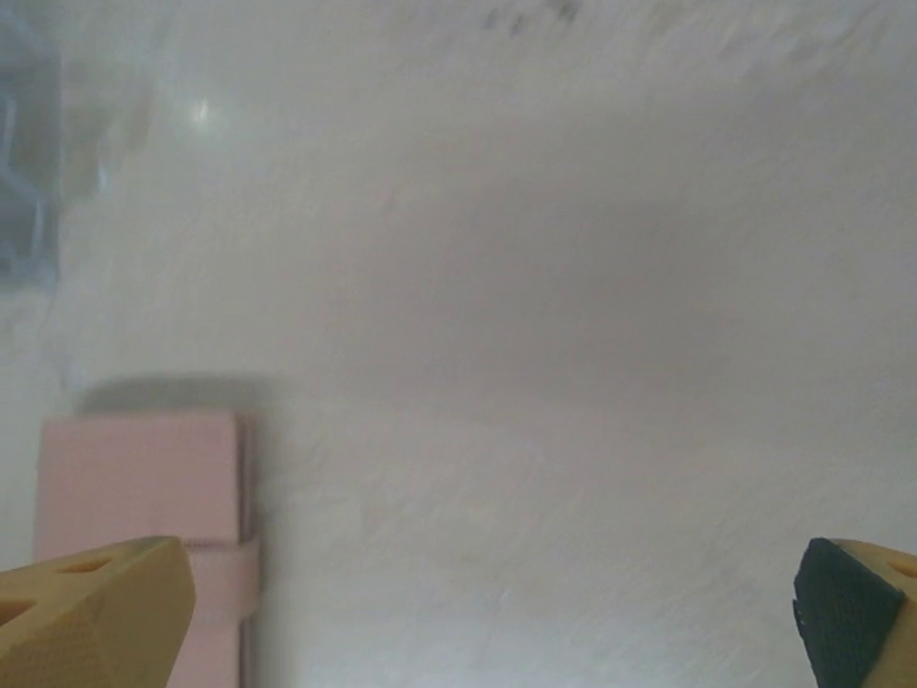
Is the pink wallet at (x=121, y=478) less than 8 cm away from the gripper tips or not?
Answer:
No
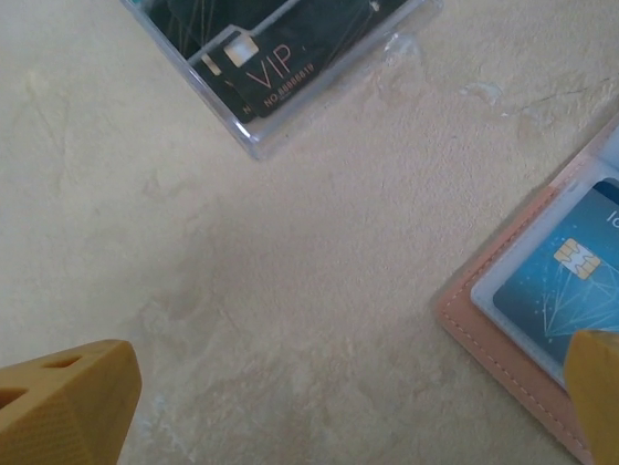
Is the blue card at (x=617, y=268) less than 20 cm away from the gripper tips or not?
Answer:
Yes
